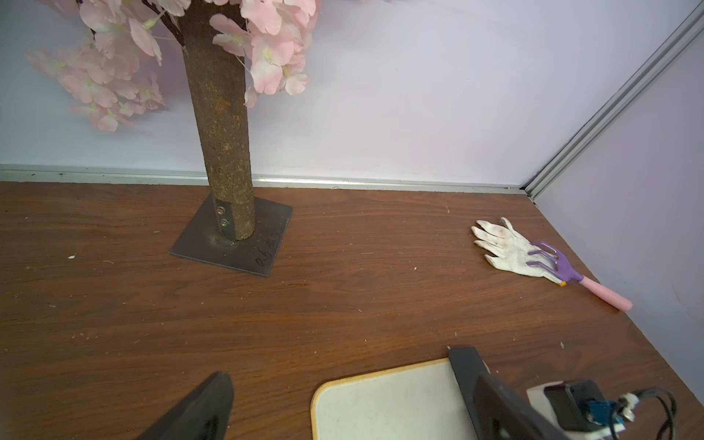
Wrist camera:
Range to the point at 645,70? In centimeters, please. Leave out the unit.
48.8
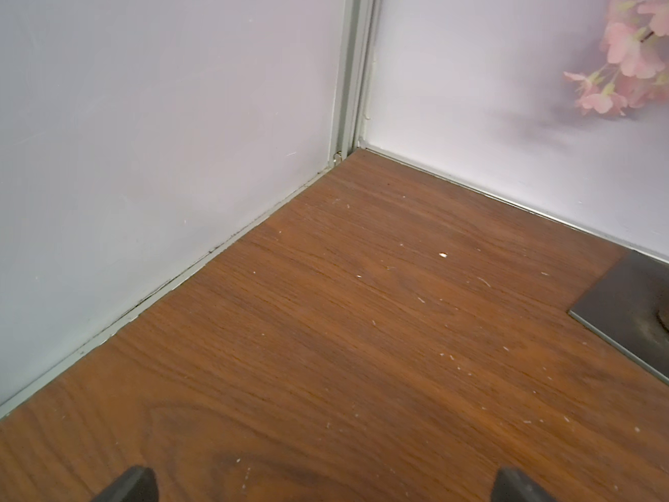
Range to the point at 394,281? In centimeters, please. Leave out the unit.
29.0
